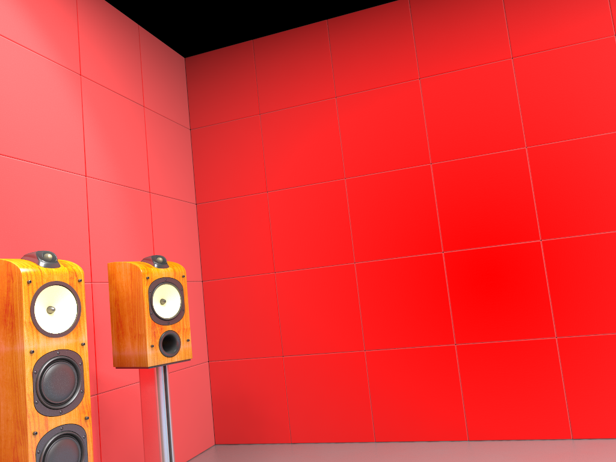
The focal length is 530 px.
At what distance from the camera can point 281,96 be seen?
3.32 m

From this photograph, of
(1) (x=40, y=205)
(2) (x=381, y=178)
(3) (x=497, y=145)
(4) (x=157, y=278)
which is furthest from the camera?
(2) (x=381, y=178)

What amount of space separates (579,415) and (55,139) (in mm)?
2808

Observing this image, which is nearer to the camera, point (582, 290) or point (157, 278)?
point (157, 278)

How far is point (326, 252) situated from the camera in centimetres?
314

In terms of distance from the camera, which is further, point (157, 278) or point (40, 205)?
point (40, 205)

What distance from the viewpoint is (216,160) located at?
3425 millimetres

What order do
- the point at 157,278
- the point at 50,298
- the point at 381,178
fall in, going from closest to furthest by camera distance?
the point at 50,298 → the point at 157,278 → the point at 381,178

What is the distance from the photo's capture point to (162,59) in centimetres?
330

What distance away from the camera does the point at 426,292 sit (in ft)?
9.63

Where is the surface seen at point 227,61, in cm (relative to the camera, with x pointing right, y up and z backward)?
(-53, 110, -346)

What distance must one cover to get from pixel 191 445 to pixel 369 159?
1921 mm

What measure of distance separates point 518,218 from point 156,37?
2368mm

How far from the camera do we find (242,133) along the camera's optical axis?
338 cm

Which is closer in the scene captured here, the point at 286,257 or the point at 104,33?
the point at 104,33

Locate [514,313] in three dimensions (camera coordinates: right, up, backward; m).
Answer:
(1.08, -0.43, -2.78)

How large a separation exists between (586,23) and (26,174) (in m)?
2.81

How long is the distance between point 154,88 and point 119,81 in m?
0.34

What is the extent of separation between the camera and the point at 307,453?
9.48ft

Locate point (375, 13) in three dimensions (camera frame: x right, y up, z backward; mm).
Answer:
(398, 1291, -3167)

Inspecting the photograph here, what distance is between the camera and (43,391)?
147 cm

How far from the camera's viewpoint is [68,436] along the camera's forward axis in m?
1.52

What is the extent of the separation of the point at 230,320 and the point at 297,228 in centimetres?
72
